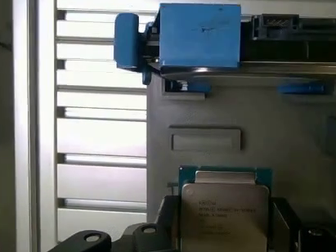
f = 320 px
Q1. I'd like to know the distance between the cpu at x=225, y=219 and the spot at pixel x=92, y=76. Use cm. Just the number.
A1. 17.6

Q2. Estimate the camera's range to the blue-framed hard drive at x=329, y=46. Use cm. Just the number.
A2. 10.1

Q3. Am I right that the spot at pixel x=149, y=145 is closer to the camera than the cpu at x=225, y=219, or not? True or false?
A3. false

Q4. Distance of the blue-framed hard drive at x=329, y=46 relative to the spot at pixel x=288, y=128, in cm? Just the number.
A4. 15.7

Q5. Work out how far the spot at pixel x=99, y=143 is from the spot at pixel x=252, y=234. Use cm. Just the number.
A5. 16.8

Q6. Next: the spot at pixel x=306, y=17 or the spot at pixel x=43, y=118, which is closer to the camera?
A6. spot at pixel x=306, y=17

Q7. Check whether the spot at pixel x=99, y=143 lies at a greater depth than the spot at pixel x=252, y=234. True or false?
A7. true

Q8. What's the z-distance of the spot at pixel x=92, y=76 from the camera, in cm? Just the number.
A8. 27.3

